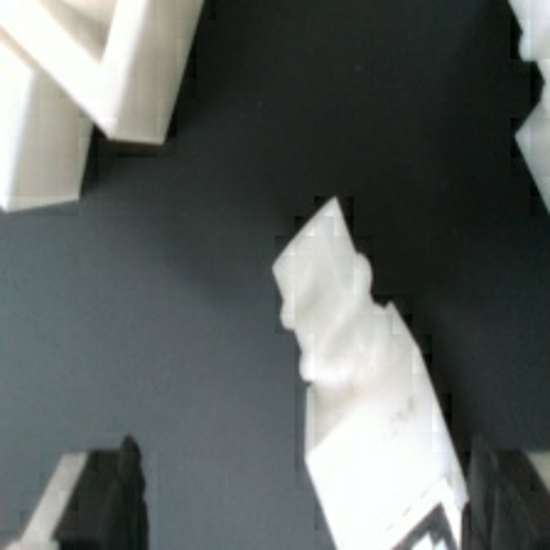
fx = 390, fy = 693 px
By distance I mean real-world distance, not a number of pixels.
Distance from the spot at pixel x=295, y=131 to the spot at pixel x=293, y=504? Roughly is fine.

68 millimeters

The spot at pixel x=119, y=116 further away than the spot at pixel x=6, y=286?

no

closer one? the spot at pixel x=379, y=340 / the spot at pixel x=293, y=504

the spot at pixel x=379, y=340

